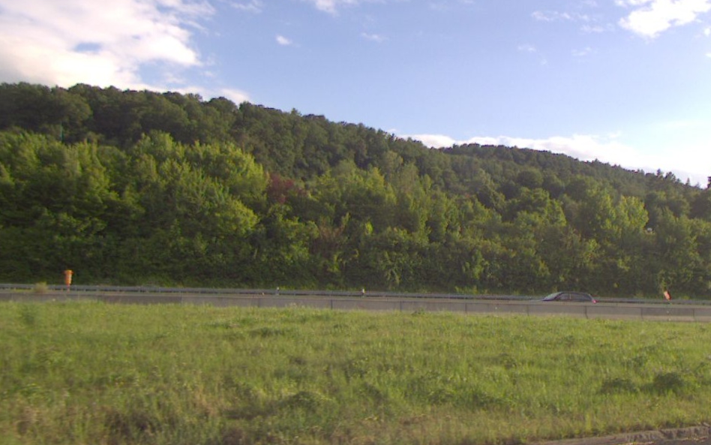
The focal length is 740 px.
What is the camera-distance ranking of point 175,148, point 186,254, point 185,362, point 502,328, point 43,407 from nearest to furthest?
1. point 43,407
2. point 185,362
3. point 502,328
4. point 186,254
5. point 175,148

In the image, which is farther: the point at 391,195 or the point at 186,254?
the point at 391,195

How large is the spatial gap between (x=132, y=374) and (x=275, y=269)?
60159 mm

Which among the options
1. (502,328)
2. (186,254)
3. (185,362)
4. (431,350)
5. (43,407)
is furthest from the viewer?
(186,254)

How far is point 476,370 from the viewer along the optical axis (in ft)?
28.0

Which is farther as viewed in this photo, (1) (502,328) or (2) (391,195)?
(2) (391,195)

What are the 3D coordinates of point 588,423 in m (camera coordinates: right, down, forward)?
(2.15, 1.77, 6.53)

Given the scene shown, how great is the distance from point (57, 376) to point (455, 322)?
25.9 ft

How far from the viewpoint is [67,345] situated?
30.3 ft

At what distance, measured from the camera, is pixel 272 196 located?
7216 centimetres

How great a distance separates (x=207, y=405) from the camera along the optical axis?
7240mm

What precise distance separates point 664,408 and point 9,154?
70.4 metres

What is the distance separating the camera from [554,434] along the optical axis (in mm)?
6273

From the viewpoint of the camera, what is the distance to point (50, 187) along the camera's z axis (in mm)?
67371

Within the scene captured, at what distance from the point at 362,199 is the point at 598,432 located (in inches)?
2724

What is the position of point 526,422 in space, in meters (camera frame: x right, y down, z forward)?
(1.53, 1.73, 6.41)

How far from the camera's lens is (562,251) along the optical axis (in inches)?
2987

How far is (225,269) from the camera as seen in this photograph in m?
67.1

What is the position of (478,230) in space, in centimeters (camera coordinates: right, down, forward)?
(1287, 75, 7616)

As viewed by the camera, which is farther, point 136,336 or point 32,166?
point 32,166

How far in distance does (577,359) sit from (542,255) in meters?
67.3

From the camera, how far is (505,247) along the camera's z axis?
74.5m

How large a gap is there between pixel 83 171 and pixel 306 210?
20.0m
